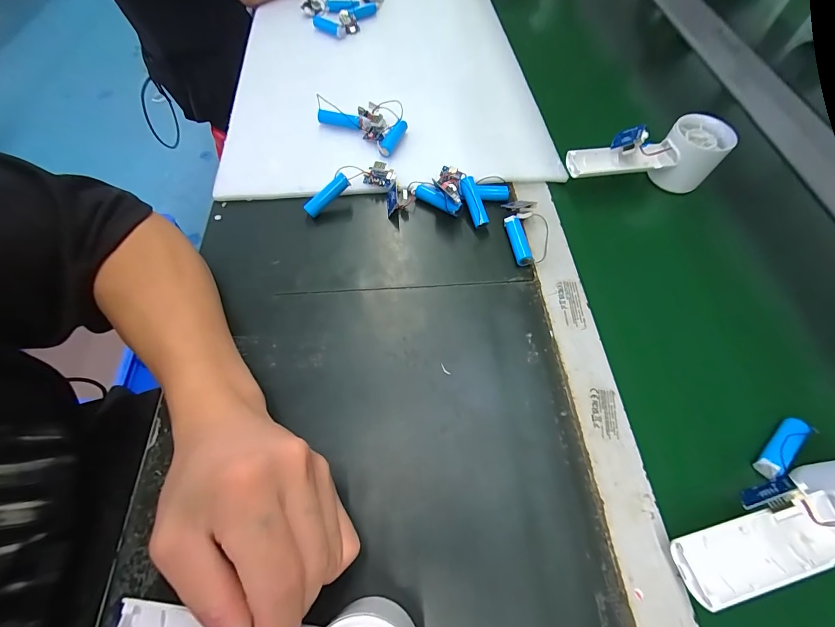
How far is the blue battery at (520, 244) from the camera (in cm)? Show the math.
Opposite edges: (510, 215), (526, 266)
Actual size ≈ 5.0 cm
Apparent size = √((526 − 510)² + (266 − 215)²) = 53 px
Focal length ≈ 360 px
Depth = focal length × actual size ÷ apparent size = 360 × 5.0 ÷ 53 = 34.0 cm
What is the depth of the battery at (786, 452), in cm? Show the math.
Opposite edges: (802, 420), (763, 477)
Actual size ≈ 4.8 cm
Apparent size = √((802 − 763)² + (477 − 420)²) = 69 px
Depth = focal length × actual size ÷ apparent size = 360 × 4.8 ÷ 69 = 25.0 cm
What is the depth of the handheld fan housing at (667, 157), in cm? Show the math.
Opposite edges: (570, 175), (737, 134)
Actual size ≈ 17.9 cm
Apparent size = √((737 − 570)² + (175 − 134)²) = 172 px
Depth = focal length × actual size ÷ apparent size = 360 × 17.9 ÷ 172 = 37.5 cm
